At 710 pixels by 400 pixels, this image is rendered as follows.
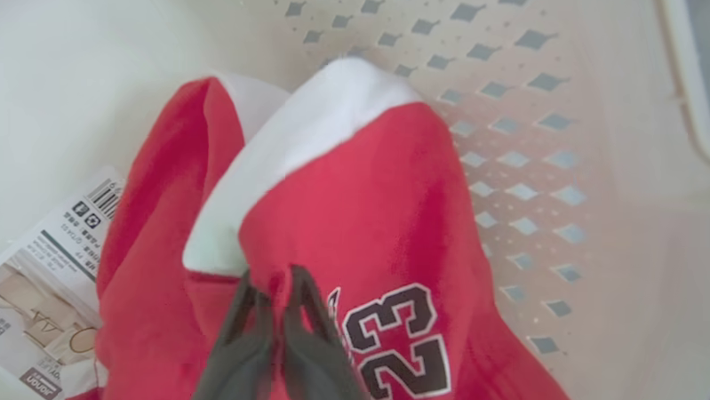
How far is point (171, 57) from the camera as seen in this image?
155 millimetres

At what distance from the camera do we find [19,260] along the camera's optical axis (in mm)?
151

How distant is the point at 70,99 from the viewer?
15.1 centimetres

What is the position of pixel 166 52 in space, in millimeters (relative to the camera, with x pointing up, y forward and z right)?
(55, 154, -69)

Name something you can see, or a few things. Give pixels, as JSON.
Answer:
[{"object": "printed paper label", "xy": [33, 308]}, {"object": "clothing", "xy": [392, 211]}]

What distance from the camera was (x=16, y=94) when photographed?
140 mm

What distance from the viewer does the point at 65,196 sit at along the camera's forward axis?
0.514 feet

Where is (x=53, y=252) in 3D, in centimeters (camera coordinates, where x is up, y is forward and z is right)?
(-2.1, 15.7, -12.1)

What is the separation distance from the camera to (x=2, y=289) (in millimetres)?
148

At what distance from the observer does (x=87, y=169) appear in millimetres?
160

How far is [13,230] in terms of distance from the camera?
0.484 ft
